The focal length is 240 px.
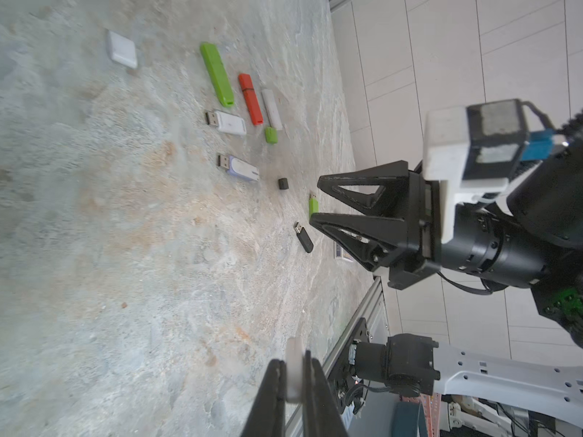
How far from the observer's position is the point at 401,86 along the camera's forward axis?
62.7 centimetres

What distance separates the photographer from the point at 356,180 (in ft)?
0.736

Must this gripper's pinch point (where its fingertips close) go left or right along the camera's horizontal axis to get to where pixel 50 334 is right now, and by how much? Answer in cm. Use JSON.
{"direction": "left", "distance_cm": 13.8}

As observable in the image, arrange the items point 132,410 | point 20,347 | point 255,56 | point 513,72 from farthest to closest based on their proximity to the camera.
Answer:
1. point 513,72
2. point 255,56
3. point 132,410
4. point 20,347

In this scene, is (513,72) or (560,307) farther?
(513,72)

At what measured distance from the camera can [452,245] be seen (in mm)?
201

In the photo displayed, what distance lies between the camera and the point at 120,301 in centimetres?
16.8

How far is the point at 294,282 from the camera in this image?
349mm

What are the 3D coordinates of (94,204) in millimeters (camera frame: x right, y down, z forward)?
(-129, -8, 164)

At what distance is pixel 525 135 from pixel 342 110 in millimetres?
540

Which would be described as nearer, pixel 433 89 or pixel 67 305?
pixel 67 305

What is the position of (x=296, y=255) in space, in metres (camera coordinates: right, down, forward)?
(0.008, 0.052, 0.362)

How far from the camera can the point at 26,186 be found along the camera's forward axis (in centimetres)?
13.9

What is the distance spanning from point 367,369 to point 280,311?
9.08 inches

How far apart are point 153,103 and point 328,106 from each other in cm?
41.5

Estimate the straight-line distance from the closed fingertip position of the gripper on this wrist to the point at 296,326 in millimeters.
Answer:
261

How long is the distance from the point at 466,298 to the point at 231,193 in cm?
68.7

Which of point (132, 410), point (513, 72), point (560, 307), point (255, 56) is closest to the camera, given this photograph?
point (132, 410)

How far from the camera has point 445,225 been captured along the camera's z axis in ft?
0.587

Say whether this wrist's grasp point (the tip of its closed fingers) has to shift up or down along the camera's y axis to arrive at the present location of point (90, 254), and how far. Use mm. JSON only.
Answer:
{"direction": "up", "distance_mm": 33}

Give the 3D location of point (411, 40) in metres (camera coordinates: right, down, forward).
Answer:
(0.289, -0.400, 0.600)

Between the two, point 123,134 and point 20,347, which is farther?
point 123,134

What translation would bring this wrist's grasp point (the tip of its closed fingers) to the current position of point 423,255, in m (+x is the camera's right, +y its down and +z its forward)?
(0.099, -0.027, 0.091)

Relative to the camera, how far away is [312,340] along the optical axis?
1.202 ft

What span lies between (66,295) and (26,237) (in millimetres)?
36

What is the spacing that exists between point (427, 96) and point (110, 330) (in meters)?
0.724

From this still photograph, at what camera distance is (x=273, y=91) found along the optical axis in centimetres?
36.7
